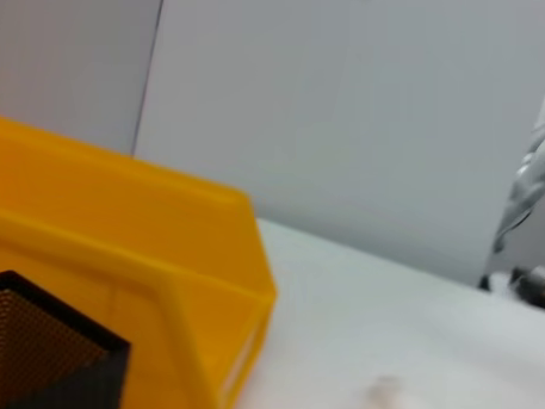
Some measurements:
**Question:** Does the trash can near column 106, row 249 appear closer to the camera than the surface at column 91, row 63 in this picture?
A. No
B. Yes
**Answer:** B

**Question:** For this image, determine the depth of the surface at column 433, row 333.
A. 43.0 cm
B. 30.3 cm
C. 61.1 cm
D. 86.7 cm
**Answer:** C

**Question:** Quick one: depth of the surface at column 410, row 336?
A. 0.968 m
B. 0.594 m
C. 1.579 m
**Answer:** B

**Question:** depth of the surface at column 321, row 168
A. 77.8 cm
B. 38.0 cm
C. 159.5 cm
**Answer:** A

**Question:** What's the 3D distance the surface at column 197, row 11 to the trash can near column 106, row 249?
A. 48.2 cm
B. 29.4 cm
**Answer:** A

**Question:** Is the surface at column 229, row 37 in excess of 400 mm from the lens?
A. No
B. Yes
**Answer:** B

